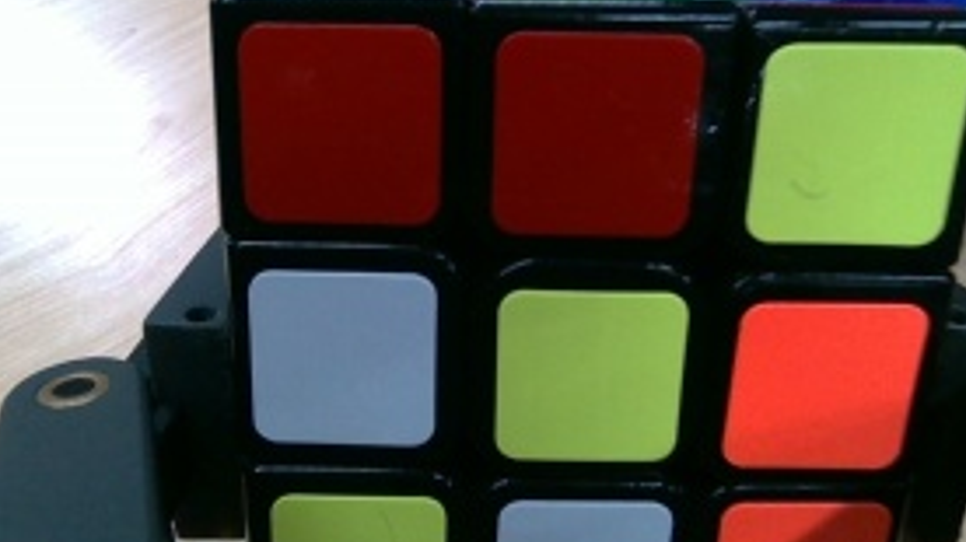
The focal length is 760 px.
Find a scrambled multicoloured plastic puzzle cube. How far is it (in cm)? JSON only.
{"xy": [596, 208], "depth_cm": 6.5}
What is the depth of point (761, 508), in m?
0.07
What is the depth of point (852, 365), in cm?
6.9
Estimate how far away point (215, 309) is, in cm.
7.7
